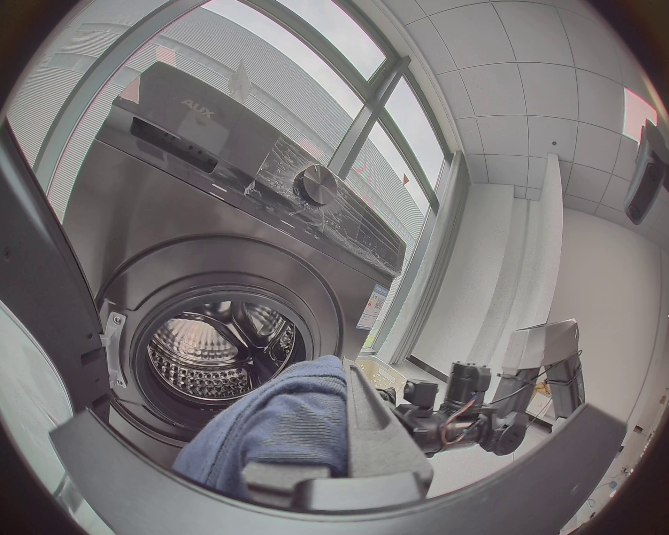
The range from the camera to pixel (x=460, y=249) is 2.162 m.
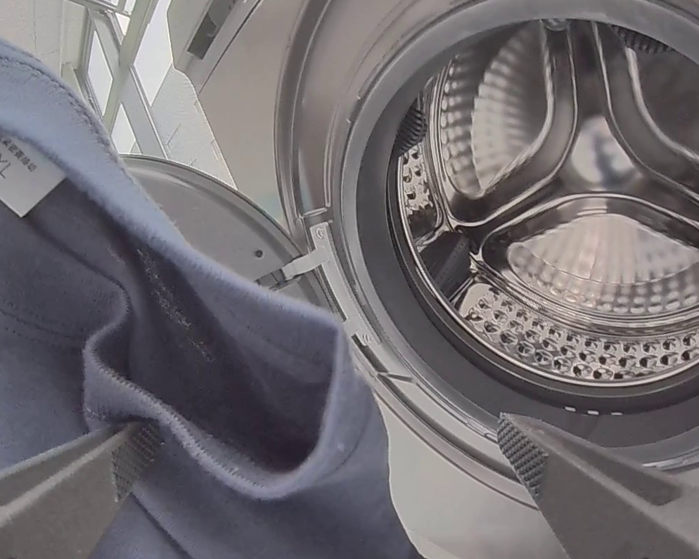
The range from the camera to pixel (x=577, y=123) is 0.361 m.
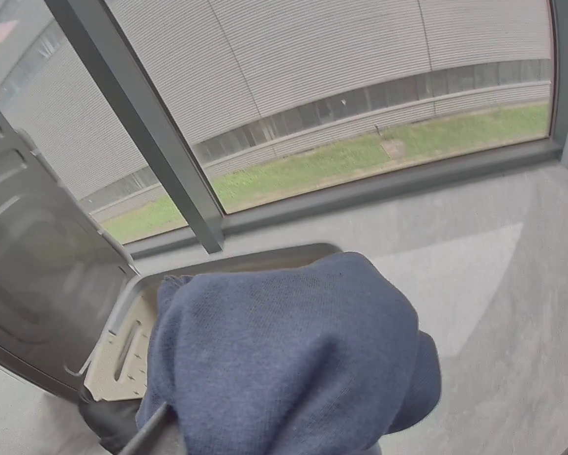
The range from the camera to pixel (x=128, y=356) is 0.335 m.
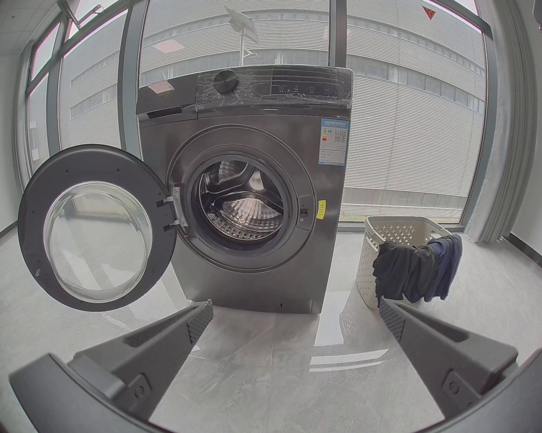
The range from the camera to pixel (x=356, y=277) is 0.803 m.
